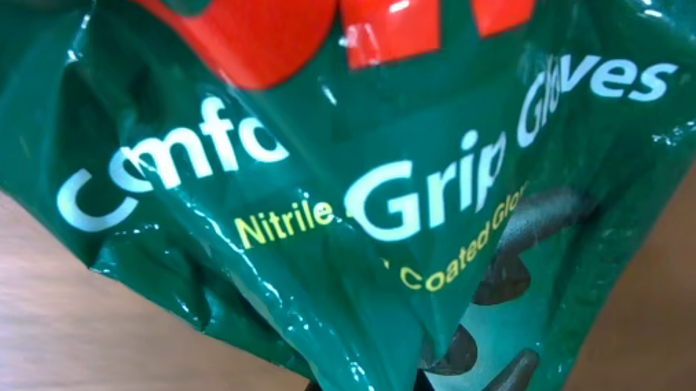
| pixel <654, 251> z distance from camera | 27 cm |
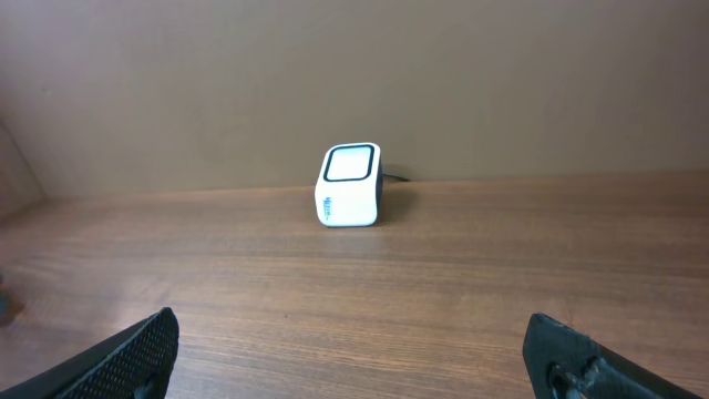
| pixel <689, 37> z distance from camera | 45 cm |
